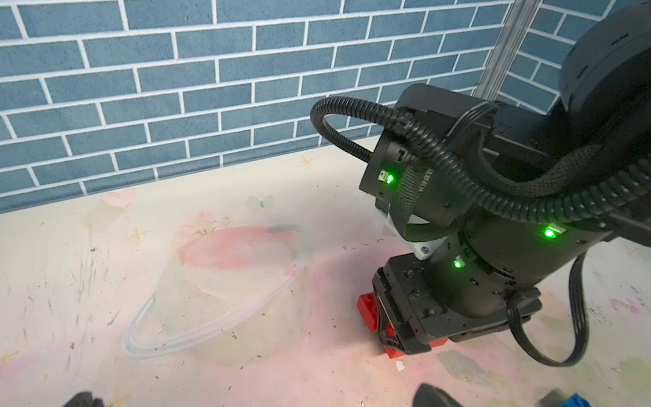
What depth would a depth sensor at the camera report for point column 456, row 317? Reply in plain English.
Looks like 26.6 cm.

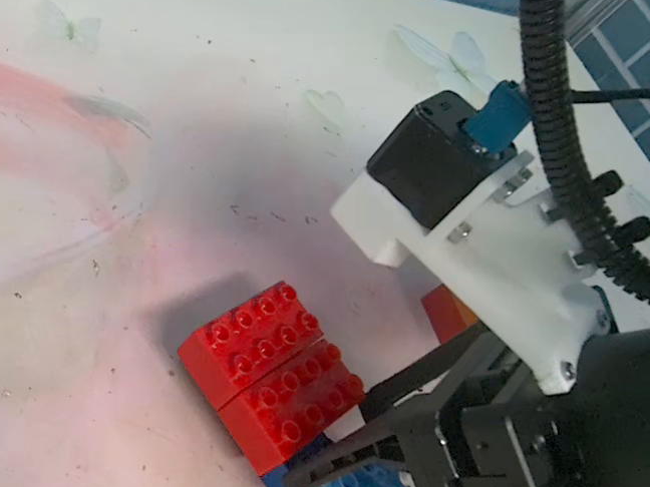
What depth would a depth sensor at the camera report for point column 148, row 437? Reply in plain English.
Looks like 28.9 cm.

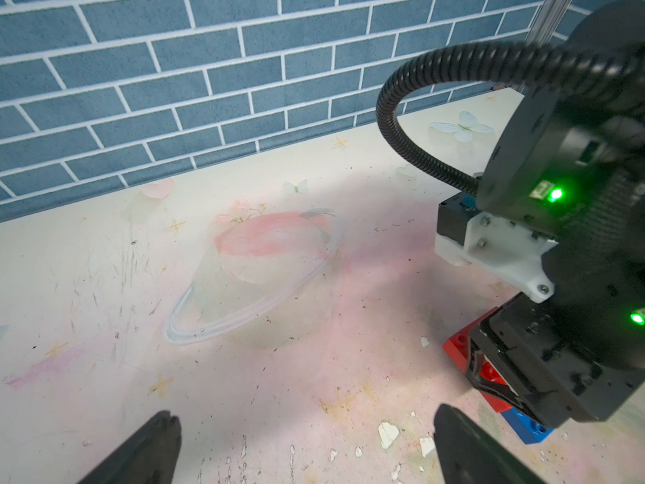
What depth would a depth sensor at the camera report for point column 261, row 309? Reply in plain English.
Looks like 31.4 cm.

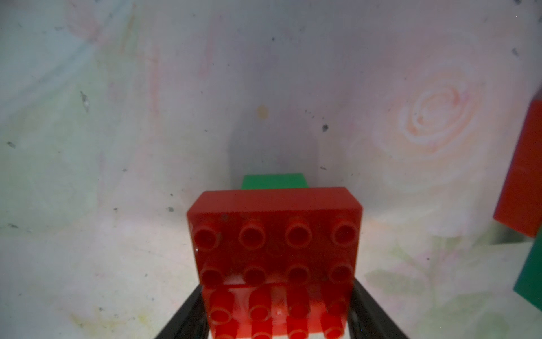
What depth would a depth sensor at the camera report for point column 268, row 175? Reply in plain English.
Looks like 10.5 cm.

